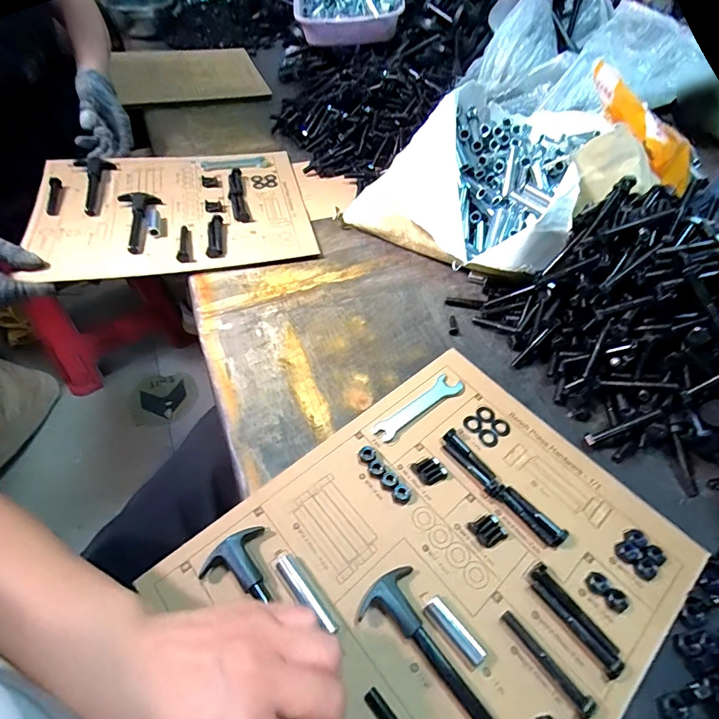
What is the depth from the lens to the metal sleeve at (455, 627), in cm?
31.5
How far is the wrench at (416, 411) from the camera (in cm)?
44.6
